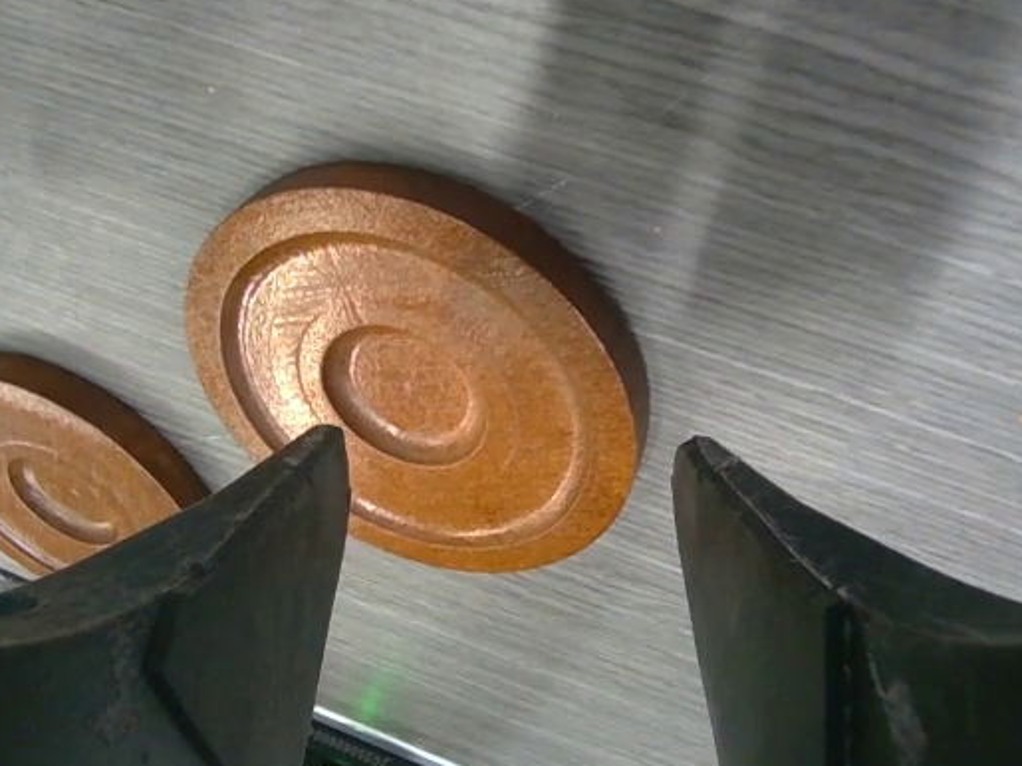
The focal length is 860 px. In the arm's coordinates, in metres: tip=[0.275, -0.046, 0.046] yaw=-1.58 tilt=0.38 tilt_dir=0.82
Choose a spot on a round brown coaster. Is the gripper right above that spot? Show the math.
Round brown coaster: at (397, 316)
Spot straight below the gripper: (551, 354)
Offset right in the image ≈ -0.034 m
Offset up in the image ≈ 0.001 m
Image right, in the arm's axes = (cos(yaw), sin(yaw)) = (cos(-1.58), sin(-1.58)) = (-0.009, -1.000)
Image up, in the arm's axes = (-sin(yaw), cos(yaw)) = (1.000, -0.009)
Move = offset right * image right + offset up * image up = -0.034 * (-0.009, -1.000) + 0.001 * (1.000, -0.009) = (0.001, 0.034) m
Target = tip + move = (0.275, -0.046) + (0.001, 0.034) = (0.276, -0.012) m
Length of the move = sqrt(0.001^2 + 0.034^2) = 0.034 m
Lined up (within 0.02 m)? 0.034 >= 0.02, so no
